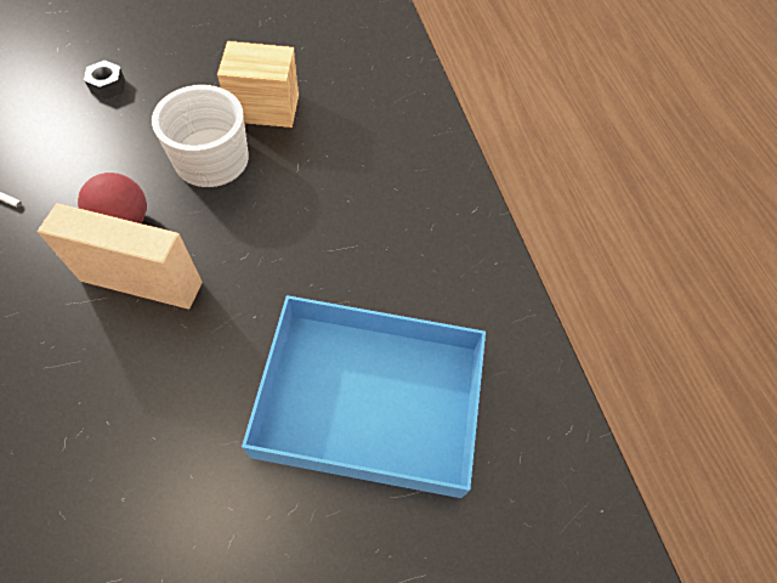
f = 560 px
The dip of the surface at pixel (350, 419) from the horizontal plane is 0°.
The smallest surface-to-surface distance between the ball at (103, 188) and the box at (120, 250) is 10 millimetres.
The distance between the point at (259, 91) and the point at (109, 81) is 129 millimetres.
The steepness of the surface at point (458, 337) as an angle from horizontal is 90°.
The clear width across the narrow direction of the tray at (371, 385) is 92 millimetres.
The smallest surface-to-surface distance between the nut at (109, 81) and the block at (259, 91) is 92 millimetres.
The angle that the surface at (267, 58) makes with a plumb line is 90°.
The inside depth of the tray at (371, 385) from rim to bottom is 26 millimetres.
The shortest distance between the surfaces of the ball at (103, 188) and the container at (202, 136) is 31 millimetres.
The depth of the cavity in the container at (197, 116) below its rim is 38 millimetres.
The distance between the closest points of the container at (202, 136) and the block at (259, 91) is 9 millimetres.
